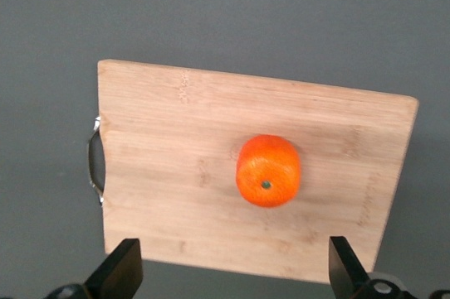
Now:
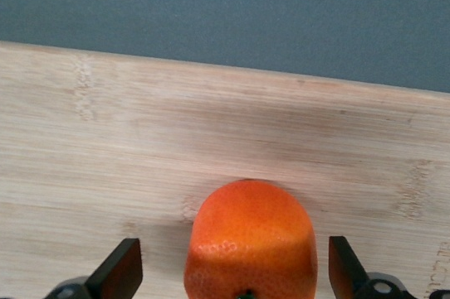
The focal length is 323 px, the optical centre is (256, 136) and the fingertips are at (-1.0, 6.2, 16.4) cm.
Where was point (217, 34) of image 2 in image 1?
[251, 60]
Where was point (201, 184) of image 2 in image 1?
[240, 137]
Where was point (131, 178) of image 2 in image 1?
[204, 134]
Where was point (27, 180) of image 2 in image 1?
[149, 135]
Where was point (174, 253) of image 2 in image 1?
[224, 177]
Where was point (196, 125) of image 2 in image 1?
[240, 106]
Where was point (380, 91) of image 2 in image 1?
[333, 89]
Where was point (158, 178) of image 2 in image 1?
[218, 134]
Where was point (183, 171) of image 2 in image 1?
[231, 130]
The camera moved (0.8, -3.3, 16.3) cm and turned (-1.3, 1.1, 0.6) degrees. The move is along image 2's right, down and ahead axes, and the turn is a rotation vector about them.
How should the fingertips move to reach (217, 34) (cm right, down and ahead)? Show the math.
In image 1: (251, 60)
Lens distortion: small
Corrected for the turn = (251, 60) rotated by (1.3, -1.1, -0.6) degrees = (244, 52)
Parallax in x = 244 − 217 = 27 px
Pixels from centre = 244 − 256 = -12 px
Depth = (focal length × move right − pixels from centre × move ahead) / parallax = (323 × 0.8 − (-12) × 16.3) / 27 = (258.4 − (-195.6)) / 27 = 454 / 27 = 16.8 cm
Right of the camera = (x − centre x) × depth / focal length = (217 − 256) × 16.8 / 323 = -2.0 cm
Down from the camera = (y − centre y) × depth / focal length = (34 − 136) × 16.8 / 323 = -5.3 cm
Offset = (right, down, depth) − fingertips = (-2.0, -5.3, 16.8) − (-1.0, 6.2, 16.4) = (-1.0, -11.5, 0.4) cm
Is that point where the fingertips would close? no
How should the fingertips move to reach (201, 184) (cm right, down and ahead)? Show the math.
In image 1: (240, 137)
Lens distortion: small
Corrected for the turn = (240, 137) rotated by (1.3, -1.1, -0.6) degrees = (234, 130)
Parallax in y = 130 − 184 = -54 px
Pixels from centre = 130 − 136 = -6 px
Depth = (focal length × move down − pixels from centre × move ahead) / parallax = (323 × (-3.3) − (-6) × 16.3) / (-54) = (-1065.9 − (-97.8)) / (-54) = -968.1 / (-54) = 17.9 cm
Right of the camera = (x − centre x) × depth / focal length = (201 − 256) × 17.9 / 323 = -3.0 cm
Down from the camera = (y − centre y) × depth / focal length = (184 − 136) × 17.9 / 323 = 2.7 cm
Offset = (right, down, depth) − fingertips = (-3.0, 2.7, 17.9) − (-1.0, 6.2, 16.4) = (-2.0, -3.5, 1.5) cm
Is that point where the fingertips would close? no
